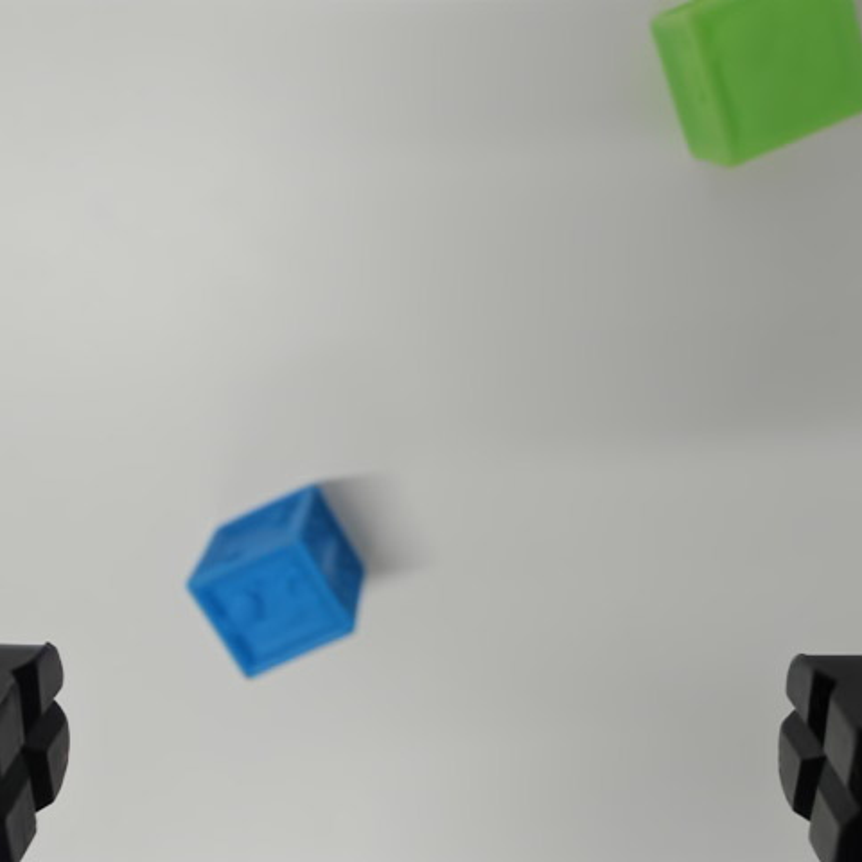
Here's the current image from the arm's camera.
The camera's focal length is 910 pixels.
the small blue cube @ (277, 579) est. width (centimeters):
7.4
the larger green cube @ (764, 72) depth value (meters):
0.309
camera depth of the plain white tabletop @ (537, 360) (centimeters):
40.0
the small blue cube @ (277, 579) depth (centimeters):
38.5
